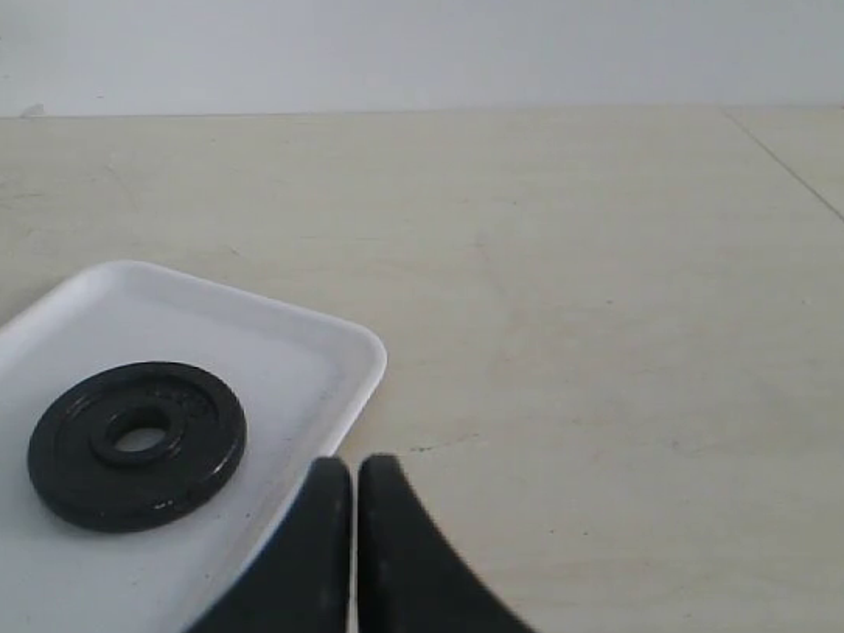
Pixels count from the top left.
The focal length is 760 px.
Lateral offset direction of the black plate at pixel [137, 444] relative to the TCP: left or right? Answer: left
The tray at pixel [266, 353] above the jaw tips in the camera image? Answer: yes
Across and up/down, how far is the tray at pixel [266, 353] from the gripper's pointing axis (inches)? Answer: left by 1.9, down by 3.7
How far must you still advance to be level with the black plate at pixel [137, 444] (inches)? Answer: 8.2
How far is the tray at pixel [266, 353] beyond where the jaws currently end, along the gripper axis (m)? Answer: 0.271
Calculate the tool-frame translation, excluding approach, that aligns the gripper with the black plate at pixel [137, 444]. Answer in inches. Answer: left by 4.0, down by 4.4
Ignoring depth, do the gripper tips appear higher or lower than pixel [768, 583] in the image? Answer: higher
